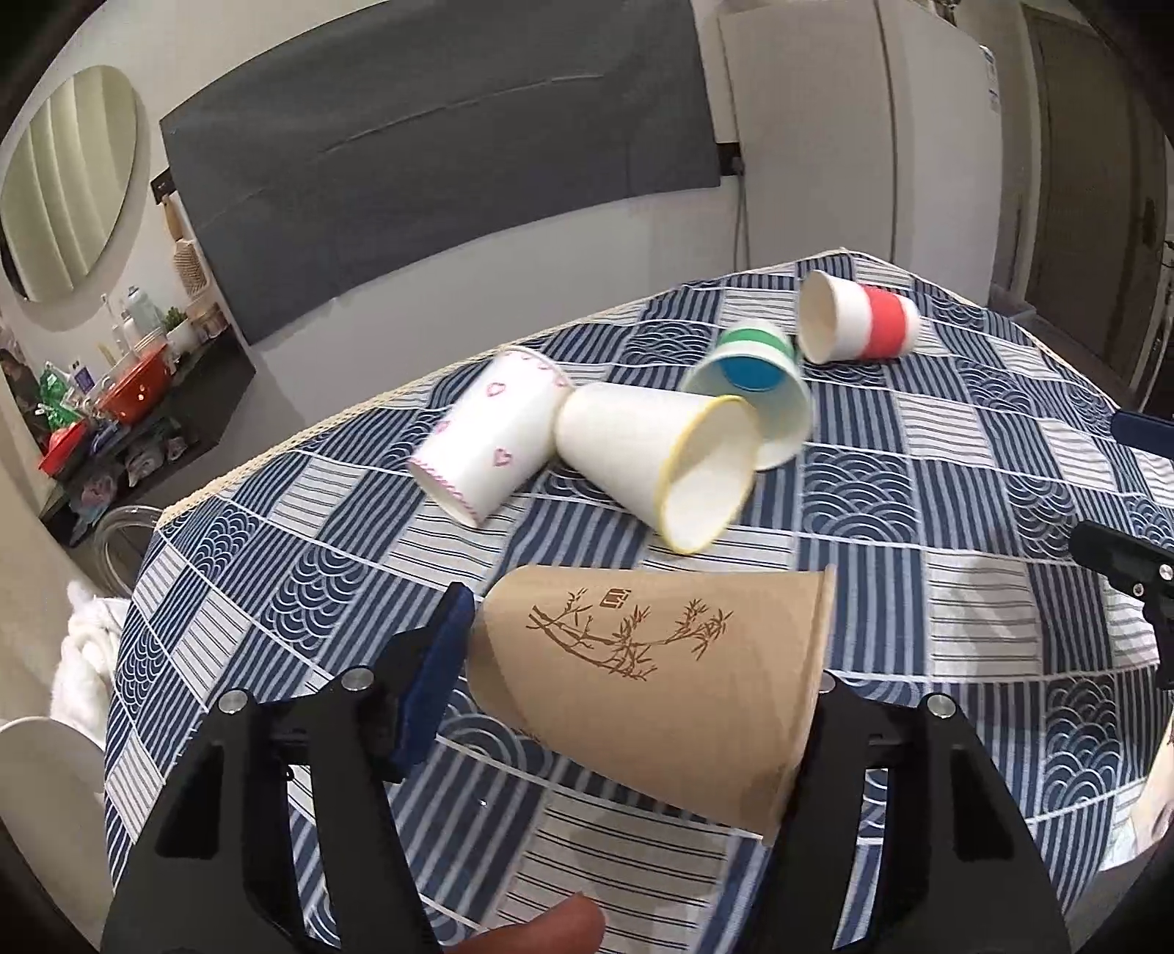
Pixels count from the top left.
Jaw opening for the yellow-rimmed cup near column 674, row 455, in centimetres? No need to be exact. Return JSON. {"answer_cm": 6}
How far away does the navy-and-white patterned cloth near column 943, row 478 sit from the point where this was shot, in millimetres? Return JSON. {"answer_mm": 213}
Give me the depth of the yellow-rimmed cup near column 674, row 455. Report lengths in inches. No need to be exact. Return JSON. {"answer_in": 7}
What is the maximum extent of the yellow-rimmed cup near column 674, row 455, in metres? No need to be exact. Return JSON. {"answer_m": 0.10}
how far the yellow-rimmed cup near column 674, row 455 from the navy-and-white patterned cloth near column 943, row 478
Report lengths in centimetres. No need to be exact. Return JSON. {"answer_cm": 19}
